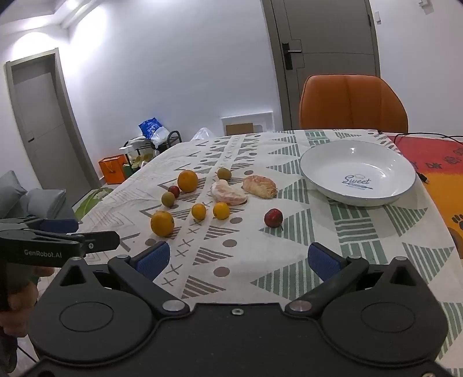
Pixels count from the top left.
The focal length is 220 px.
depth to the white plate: 0.36 metres.
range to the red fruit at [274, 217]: 0.28 metres.
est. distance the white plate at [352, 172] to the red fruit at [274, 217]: 0.20 metres.
